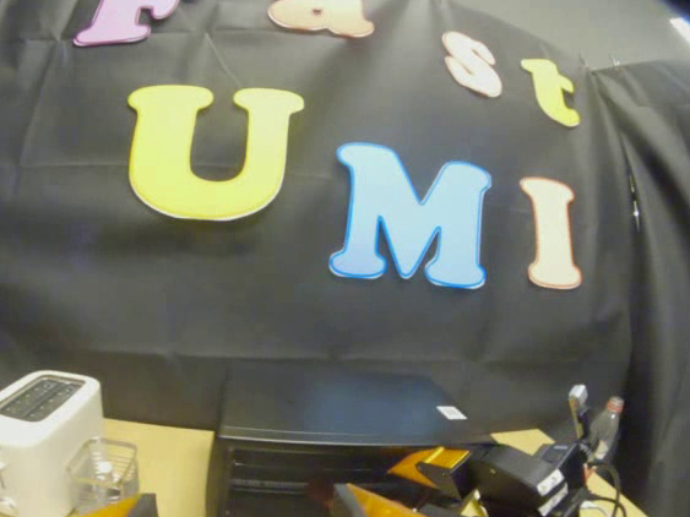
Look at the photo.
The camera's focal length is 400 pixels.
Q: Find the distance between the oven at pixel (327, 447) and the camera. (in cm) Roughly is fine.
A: Around 36 centimetres.
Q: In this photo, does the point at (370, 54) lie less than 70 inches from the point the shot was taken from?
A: yes
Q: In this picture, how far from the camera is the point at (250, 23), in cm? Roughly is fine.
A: Depth: 72 centimetres.
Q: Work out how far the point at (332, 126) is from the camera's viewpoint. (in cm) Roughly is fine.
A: I'd say 76 centimetres.
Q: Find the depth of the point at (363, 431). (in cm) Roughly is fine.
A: I'd say 40 centimetres.
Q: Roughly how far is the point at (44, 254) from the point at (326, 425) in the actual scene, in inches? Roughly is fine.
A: Just about 24 inches.
